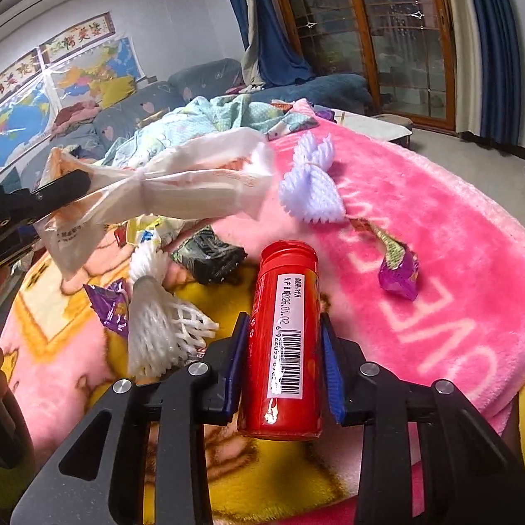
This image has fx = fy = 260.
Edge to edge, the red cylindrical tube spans 31 mm.
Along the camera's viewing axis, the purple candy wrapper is 146 mm out.
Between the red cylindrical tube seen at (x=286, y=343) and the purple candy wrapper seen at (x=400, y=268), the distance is 92 mm.
